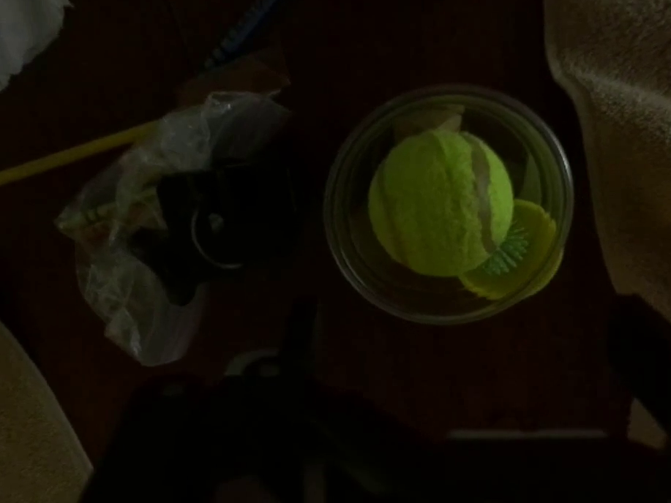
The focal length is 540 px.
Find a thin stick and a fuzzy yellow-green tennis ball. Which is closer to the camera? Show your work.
Thin stick: pixel (68, 156), depth ≈ 30.8 cm
Fuzzy yellow-green tennis ball: pixel (439, 187), depth ≈ 17.1 cm
Comparison: 17.1 < 30.8
Answer: fuzzy yellow-green tennis ball
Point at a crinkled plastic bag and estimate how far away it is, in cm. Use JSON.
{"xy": [221, 131], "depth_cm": 25.8}
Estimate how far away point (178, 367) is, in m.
0.36
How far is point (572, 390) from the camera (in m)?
0.37
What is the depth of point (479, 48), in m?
0.29
